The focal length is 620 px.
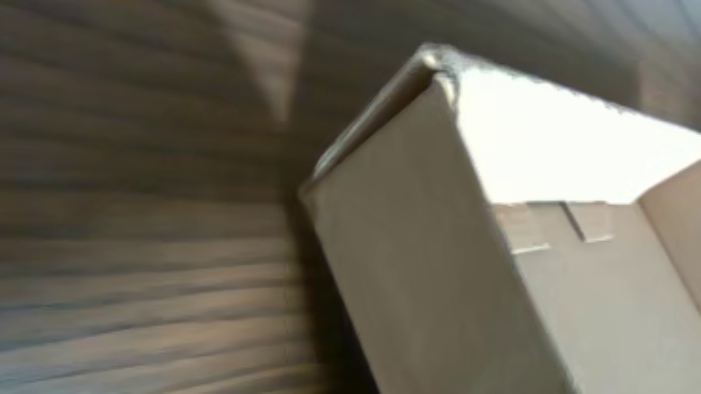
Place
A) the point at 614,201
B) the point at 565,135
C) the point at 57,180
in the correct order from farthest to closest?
the point at 614,201
the point at 565,135
the point at 57,180

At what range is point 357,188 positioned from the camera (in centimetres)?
11.2

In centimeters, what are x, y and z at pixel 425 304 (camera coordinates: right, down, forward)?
(1.3, 1.8, 10.3)

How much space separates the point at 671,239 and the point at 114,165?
0.218 metres

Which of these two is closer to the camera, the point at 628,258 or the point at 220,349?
the point at 220,349

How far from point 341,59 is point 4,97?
0.217 ft

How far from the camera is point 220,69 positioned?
11.4 centimetres

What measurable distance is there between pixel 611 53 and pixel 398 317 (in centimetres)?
18.4

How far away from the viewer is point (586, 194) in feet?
0.667

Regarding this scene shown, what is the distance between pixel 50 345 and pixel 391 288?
0.183 ft

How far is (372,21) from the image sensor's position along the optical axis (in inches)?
5.50

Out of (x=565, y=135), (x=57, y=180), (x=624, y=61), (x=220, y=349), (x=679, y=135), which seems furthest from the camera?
(x=624, y=61)

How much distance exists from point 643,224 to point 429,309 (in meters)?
0.172

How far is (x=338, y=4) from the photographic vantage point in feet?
0.432

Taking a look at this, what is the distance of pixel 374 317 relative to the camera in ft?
0.365

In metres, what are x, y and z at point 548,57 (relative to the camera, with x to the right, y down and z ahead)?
(0.067, -0.047, 0.204)

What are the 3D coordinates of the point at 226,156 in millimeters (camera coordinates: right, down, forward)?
(-23, -8, 119)

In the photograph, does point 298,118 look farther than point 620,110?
No

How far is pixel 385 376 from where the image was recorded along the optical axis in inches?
4.33

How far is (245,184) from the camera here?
4.86 inches

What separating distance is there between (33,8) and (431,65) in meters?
0.058

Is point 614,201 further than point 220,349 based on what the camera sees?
Yes

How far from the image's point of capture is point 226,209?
12.1 centimetres
